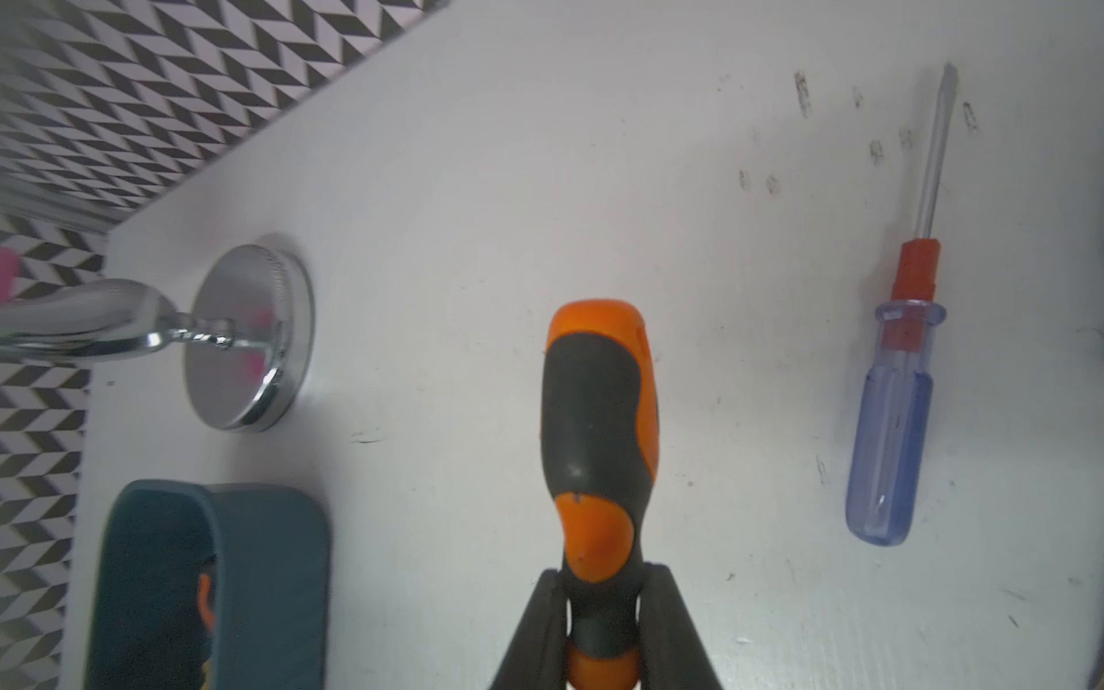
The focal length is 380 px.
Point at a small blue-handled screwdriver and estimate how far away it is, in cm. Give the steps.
Pixel: (890, 430)
Endpoints: (872, 544), (952, 66)
Size in the image = √((952 - 872)² + (544 - 66)²) = 485 px
Actual size ≈ 17.7 cm
Depth = focal length × actual size / size in the image = 380 × 17.7 / 485 = 13.9 cm
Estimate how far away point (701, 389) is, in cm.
17.8
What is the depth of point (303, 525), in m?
0.254
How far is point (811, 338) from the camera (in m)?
0.162
